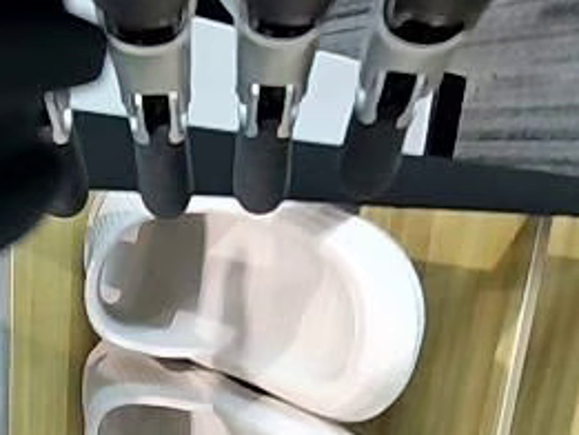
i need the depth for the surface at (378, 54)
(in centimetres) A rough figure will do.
Roughly 15 cm.

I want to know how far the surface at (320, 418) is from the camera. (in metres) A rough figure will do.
Roughly 0.30 m.

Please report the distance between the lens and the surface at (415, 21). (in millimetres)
Roughly 131 mm.

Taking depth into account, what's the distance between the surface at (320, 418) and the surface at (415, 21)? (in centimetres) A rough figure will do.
Roughly 21 cm.

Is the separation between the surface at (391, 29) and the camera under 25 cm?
Yep.

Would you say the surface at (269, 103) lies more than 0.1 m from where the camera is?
Yep.

